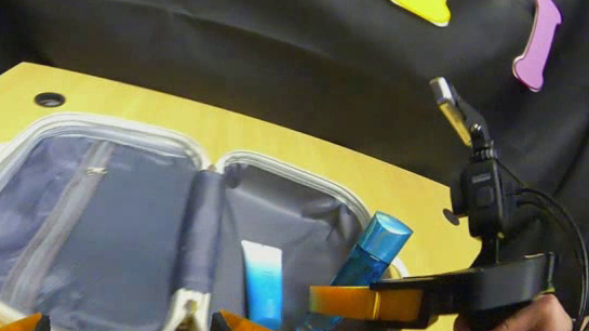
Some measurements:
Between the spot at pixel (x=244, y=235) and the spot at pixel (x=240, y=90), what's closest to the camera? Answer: The spot at pixel (x=244, y=235) is nearer.
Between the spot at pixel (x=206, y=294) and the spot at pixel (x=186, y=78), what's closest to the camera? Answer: The spot at pixel (x=206, y=294) is nearer.
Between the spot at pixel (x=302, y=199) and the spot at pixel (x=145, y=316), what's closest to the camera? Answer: The spot at pixel (x=145, y=316) is nearer.
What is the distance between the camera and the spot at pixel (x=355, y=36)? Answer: Somewhere near 58.6 centimeters.
